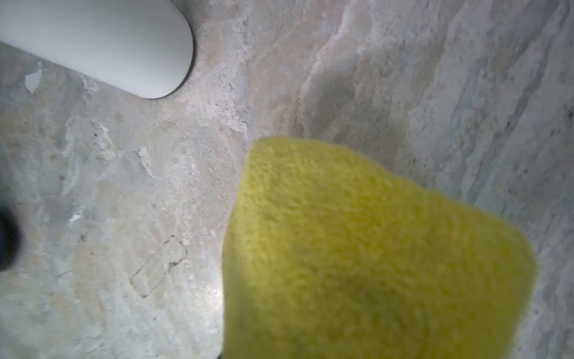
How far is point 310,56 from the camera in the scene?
134 millimetres

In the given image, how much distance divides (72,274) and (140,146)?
0.119 meters

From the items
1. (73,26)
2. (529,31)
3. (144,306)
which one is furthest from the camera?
(144,306)

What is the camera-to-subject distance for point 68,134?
0.539 ft

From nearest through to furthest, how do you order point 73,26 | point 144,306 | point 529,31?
1. point 73,26
2. point 529,31
3. point 144,306

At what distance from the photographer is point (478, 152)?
0.122m

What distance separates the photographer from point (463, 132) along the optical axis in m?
0.123

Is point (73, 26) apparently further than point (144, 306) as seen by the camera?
No

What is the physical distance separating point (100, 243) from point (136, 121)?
97 mm

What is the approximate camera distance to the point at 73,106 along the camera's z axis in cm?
16.3

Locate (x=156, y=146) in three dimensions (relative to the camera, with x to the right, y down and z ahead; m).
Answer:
(-0.103, -0.022, 0.153)

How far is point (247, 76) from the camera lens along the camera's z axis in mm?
141

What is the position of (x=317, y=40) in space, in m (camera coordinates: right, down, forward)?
(0.017, -0.084, 0.133)

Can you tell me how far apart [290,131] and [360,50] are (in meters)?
0.066

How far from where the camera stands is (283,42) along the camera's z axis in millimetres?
137

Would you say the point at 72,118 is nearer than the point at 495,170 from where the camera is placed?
No

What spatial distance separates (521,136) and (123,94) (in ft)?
0.888

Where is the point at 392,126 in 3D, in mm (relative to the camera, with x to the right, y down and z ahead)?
(64, -30, 128)

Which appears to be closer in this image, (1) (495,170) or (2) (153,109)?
(1) (495,170)

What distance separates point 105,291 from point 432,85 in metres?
0.279

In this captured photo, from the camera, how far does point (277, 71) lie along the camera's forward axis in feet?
0.452

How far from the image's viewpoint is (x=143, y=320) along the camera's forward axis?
0.159 metres

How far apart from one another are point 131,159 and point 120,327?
0.417ft
